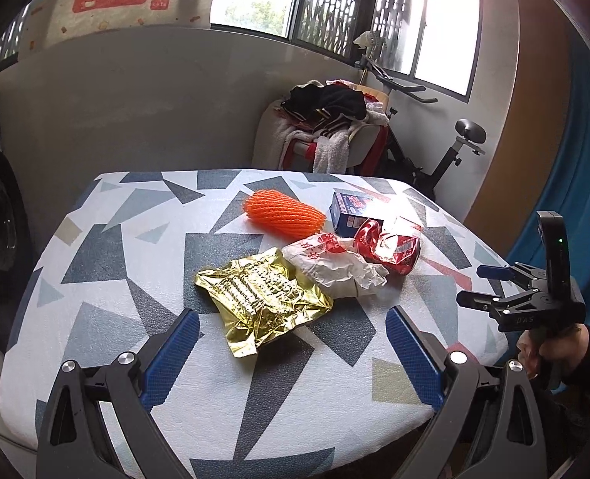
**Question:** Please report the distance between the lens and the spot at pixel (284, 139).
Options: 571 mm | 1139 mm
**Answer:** 1139 mm

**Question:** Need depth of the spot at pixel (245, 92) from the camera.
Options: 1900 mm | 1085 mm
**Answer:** 1085 mm

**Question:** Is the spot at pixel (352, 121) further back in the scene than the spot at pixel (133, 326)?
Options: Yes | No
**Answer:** Yes

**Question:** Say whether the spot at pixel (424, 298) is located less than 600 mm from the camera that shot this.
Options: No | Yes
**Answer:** Yes

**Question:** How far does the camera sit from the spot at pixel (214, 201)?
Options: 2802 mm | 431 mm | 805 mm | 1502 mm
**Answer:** 431 mm

